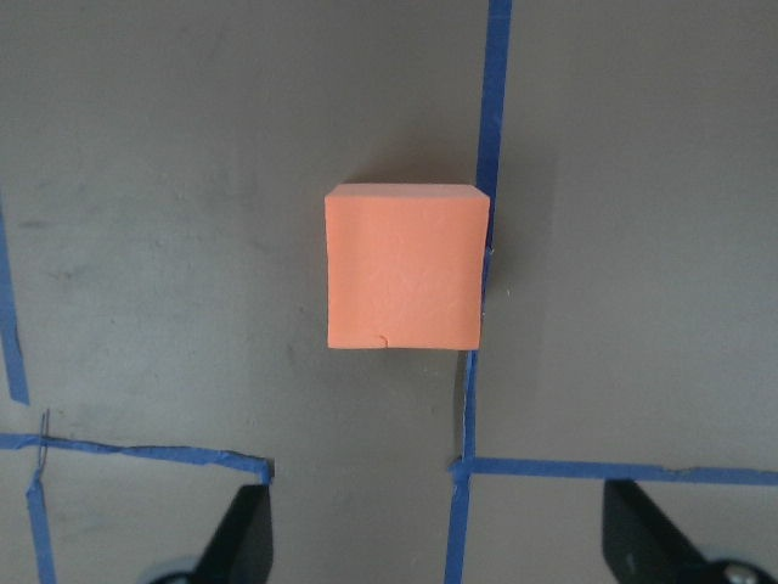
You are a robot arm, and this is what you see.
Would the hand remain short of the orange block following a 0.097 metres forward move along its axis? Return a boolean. False
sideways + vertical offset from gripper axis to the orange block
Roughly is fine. 0.01 metres to the left and 0.07 metres up.
